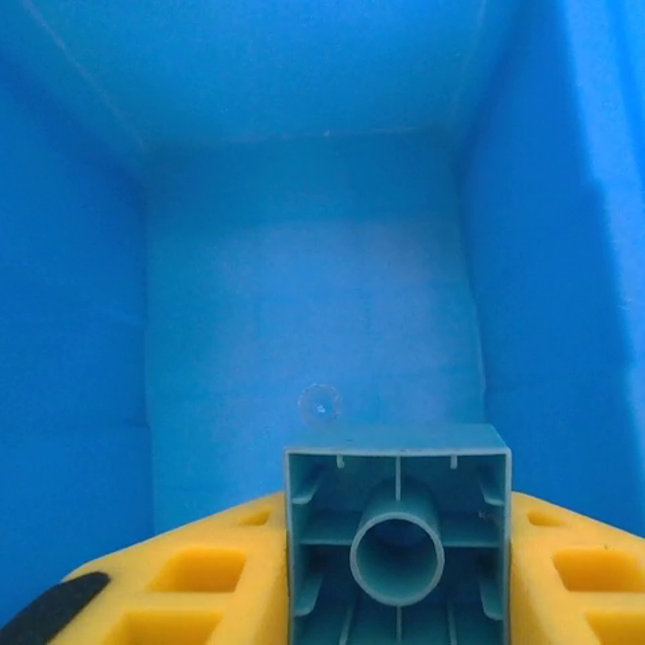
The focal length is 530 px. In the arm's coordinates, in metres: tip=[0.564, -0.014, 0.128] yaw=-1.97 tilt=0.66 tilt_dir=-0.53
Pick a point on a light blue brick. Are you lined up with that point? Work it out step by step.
Light blue brick: pixel (398, 531)
Going straight down, the gripper lands at: (397, 519)
Error right in the picture: about 0.000 m
Error up in the picture: about 0.000 m
Picture right, in the arm's axes = (cos(yaw), sin(yaw)) = (cos(-1.97), sin(-1.97)) = (-0.389, -0.921)
Picture up, in the arm's axes = (-sin(yaw), cos(yaw)) = (0.921, -0.389)
Move = error right * picture right + error up * picture up = 0.000 * (-0.389, -0.921) + 0.000 * (0.921, -0.389) = (0.000, 0.000) m
New position = tip + move = (0.564, -0.014) + (0.000, 0.000) = (0.564, -0.014) m
Distance to move = sqrt(0.000^2 + 0.000^2) = 0.000 m
Lined up (within 0.02 m)? 0.000 < 0.02, so yes
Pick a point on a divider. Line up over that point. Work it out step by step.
Divider: pixel (613, 269)
Going straight down, the gripper lands at: (397, 519)
Error right in the picture: about 0.043 m
Error up in the picture: about 0.046 m
Picture right, in the arm's axes = (cos(yaw), sin(yaw)) = (cos(-1.97), sin(-1.97)) = (-0.389, -0.921)
Picture up, in the arm's axes = (-sin(yaw), cos(yaw)) = (0.921, -0.389)
Move = error right * picture right + error up * picture up = 0.043 * (-0.389, -0.921) + 0.046 * (0.921, -0.389) = (0.026, -0.057) m
New position = tip + move = (0.564, -0.014) + (0.026, -0.057) = (0.590, -0.071) m
Distance to move = sqrt(0.026^2 + (-0.057)^2) = 0.063 m
Lined up to begin with (within 0.02 m)? 0.063 >= 0.02, so no
